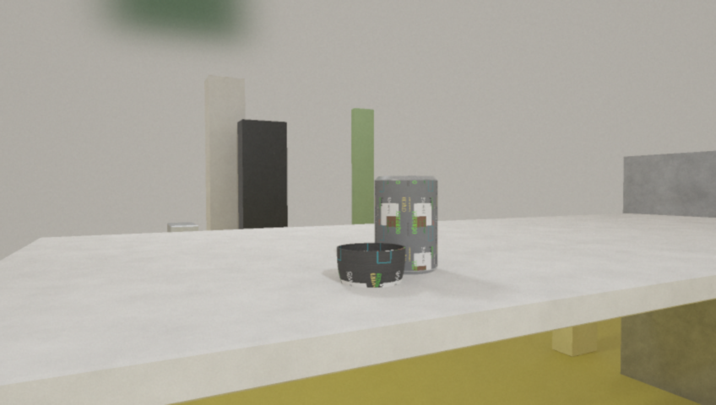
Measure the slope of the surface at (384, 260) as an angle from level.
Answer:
88°
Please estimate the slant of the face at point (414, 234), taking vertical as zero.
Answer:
0°
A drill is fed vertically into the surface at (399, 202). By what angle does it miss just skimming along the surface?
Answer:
0°
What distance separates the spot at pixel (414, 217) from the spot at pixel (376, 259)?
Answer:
8.8 cm
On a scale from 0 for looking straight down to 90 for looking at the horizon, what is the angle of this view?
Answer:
88°
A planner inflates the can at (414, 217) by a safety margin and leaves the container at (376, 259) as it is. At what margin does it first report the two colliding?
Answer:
0.8 cm
